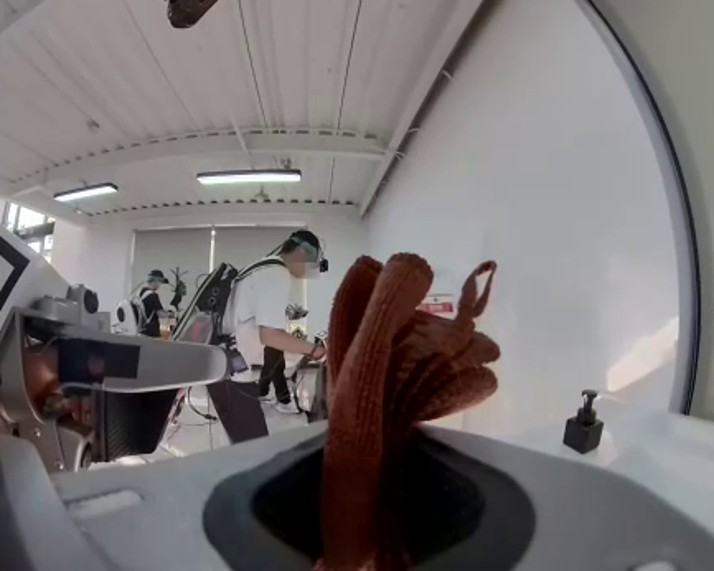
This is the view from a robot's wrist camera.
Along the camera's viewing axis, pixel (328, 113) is 214.7 centimeters out.
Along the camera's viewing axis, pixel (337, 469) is 6.5 centimeters out.
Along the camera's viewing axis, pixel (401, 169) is 257.1 centimeters out.
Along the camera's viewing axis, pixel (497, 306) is 111.7 centimeters out.
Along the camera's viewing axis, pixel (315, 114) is 215.8 centimeters out.
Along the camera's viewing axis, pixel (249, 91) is 178.1 centimeters out.
